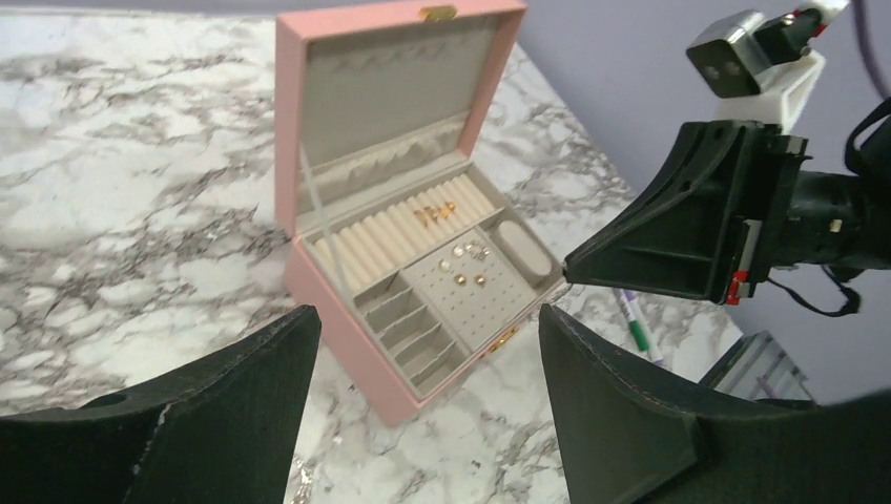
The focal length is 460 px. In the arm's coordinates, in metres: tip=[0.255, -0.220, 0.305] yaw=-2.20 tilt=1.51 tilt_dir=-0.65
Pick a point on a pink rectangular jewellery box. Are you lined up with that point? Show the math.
Pink rectangular jewellery box: pixel (421, 267)
Spot straight below the gripper: (291, 477)
Error right in the image: about 0.071 m
Error up in the image: about 0.169 m
Image right, in the arm's axes = (cos(yaw), sin(yaw)) = (cos(-2.20), sin(-2.20)) = (-0.589, -0.808)
Image up, in the arm's axes = (-sin(yaw), cos(yaw)) = (0.808, -0.589)
Move = error right * image right + error up * image up = 0.071 * (-0.589, -0.808) + 0.169 * (0.808, -0.589) = (0.095, -0.157) m
Goal = tip + move = (0.255, -0.220) + (0.095, -0.157) = (0.350, -0.377) m
Distance to move = sqrt(0.095^2 + (-0.157)^2) = 0.184 m
Lined up (within 0.02 m)? 0.184 >= 0.02, so no
